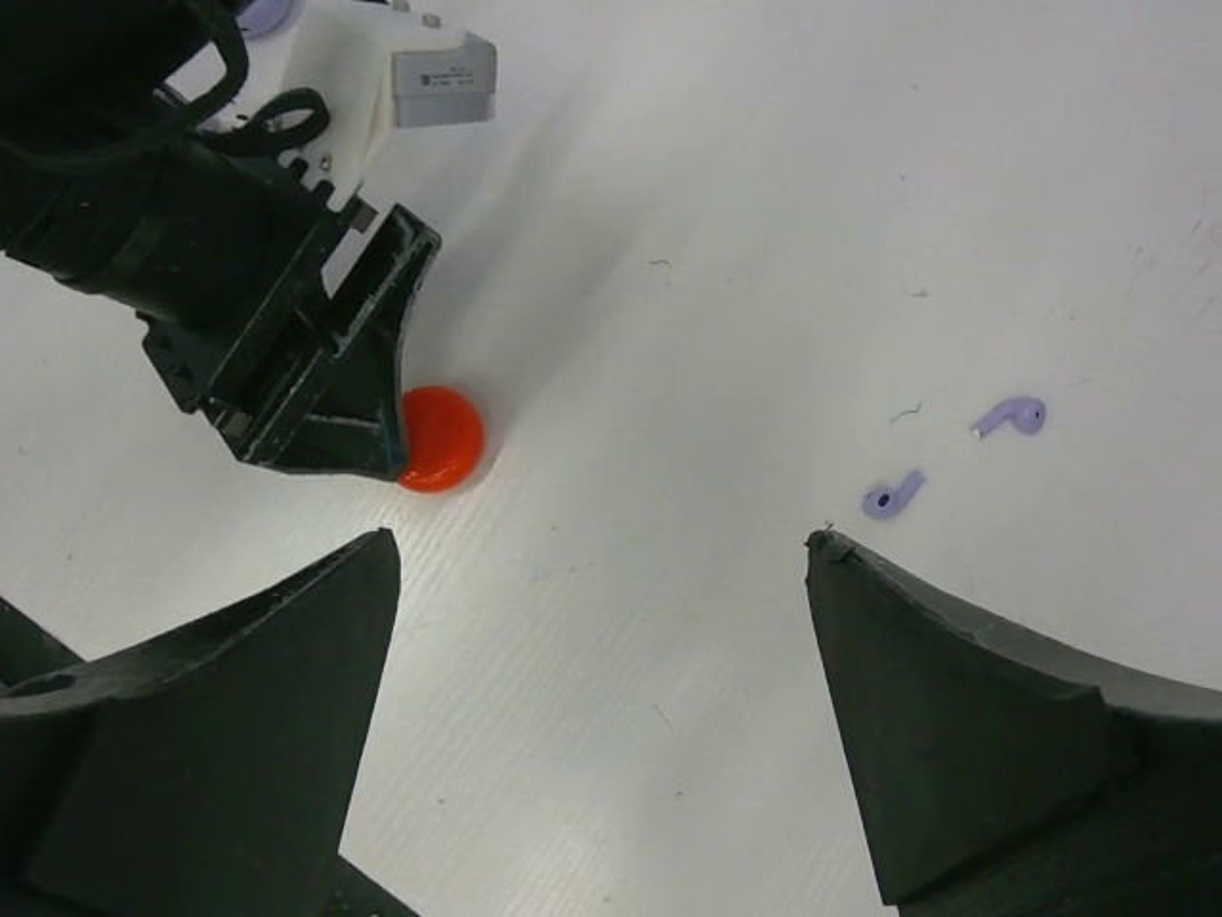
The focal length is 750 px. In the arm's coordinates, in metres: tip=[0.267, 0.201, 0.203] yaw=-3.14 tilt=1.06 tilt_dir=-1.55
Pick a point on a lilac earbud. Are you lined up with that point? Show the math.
Lilac earbud: pixel (884, 505)
Spot straight below the gripper: (621, 571)
Gap right in the picture ≈ 0.119 m
Gap up in the picture ≈ 0.029 m
Picture right, in the arm's axes = (cos(yaw), sin(yaw)) = (cos(-3.14), sin(-3.14)) = (-1.000, -0.002)
Picture up, in the arm's axes = (-sin(yaw), cos(yaw)) = (0.002, -1.000)
Move = gap right * picture right + gap up * picture up = 0.119 * (-1.000, -0.002) + 0.029 * (0.002, -1.000) = (-0.119, -0.029) m
Goal = tip + move = (0.267, 0.201) + (-0.119, -0.029) = (0.148, 0.172) m
Distance to move = sqrt((-0.119)^2 + (-0.029)^2) = 0.122 m
Lined up (within 0.02 m)? 0.122 >= 0.02, so no
